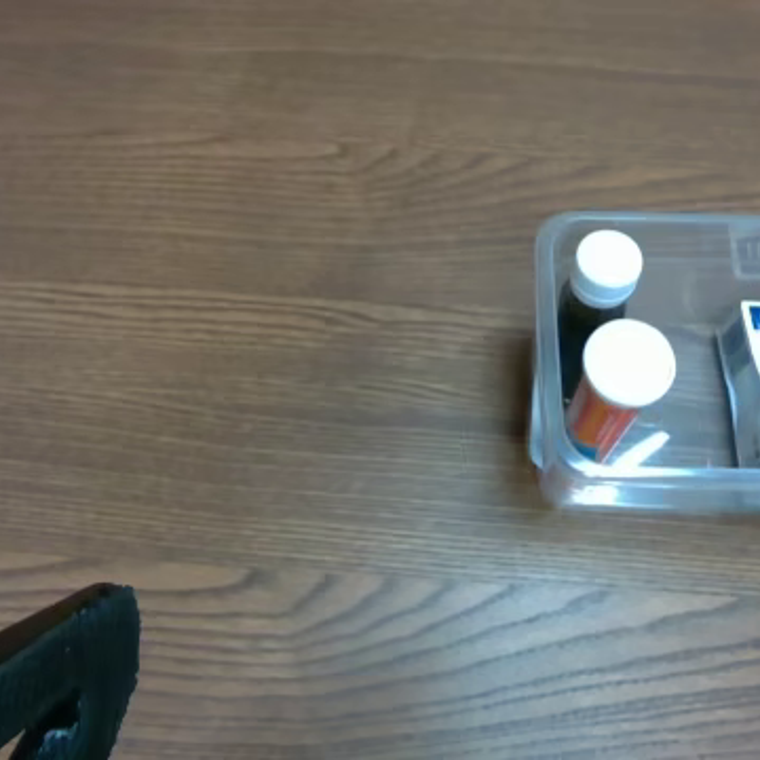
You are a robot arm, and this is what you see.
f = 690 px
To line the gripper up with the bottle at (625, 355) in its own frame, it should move 60 millimeters to the right and 31 millimeters down.
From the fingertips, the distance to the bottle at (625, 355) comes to 176 millimeters.
